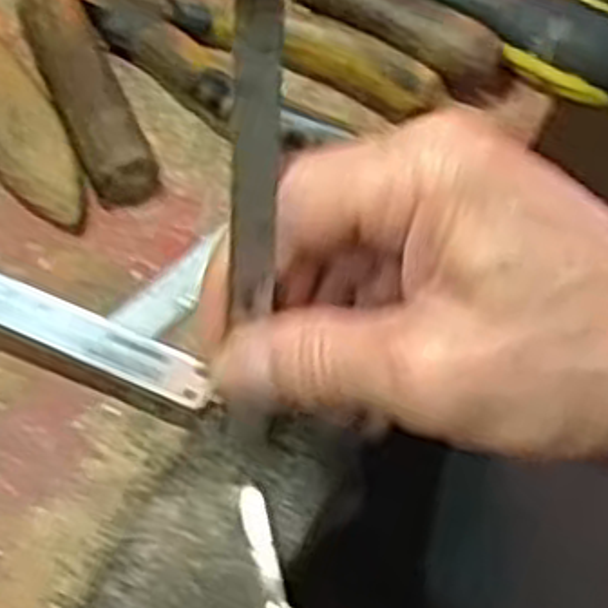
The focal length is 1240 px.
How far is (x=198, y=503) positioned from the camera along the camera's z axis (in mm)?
330

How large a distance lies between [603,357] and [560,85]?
170mm

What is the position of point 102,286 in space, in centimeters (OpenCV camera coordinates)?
(-6.1, -0.5, 37.3)

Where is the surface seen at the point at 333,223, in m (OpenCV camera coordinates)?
(0.007, -0.019, 0.301)

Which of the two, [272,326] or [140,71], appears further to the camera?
[140,71]

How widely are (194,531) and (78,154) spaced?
12.6 centimetres

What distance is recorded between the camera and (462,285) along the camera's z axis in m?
0.287

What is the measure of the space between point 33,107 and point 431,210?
157mm

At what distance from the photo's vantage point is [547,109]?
17.18 inches

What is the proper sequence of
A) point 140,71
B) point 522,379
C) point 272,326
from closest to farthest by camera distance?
1. point 522,379
2. point 272,326
3. point 140,71

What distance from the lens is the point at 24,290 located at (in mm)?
352

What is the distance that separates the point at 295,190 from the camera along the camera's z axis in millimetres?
303

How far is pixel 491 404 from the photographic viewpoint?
11.08 inches

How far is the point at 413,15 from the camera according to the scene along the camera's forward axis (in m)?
0.423

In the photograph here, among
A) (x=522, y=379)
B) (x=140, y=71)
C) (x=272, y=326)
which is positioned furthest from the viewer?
(x=140, y=71)

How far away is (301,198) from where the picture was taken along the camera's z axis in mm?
303

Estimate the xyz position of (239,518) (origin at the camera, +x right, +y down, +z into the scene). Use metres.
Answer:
(-0.017, 0.057, 0.328)

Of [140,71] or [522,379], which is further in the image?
[140,71]

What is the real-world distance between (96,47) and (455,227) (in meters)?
0.159

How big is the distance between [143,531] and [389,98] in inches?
6.63

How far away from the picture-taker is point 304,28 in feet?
1.369
